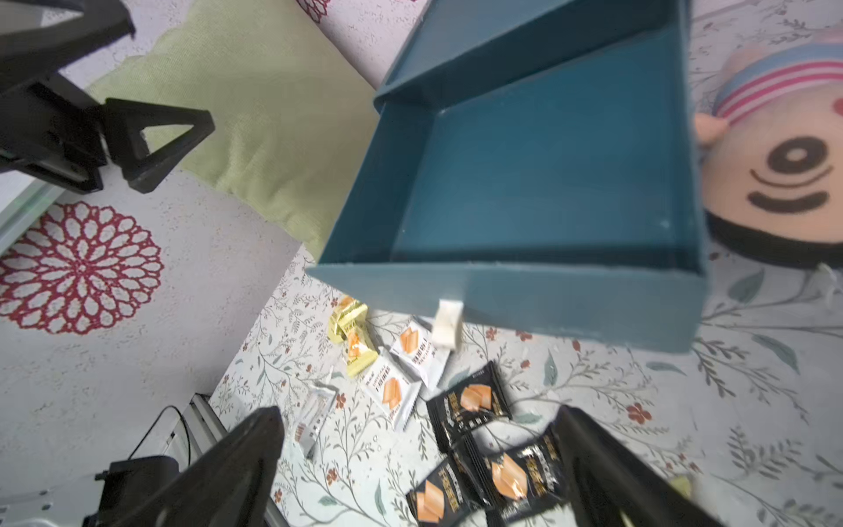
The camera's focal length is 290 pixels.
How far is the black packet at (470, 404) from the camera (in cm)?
29.7
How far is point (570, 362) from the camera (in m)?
0.27
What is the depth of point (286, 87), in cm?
53.1
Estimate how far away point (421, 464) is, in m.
0.30
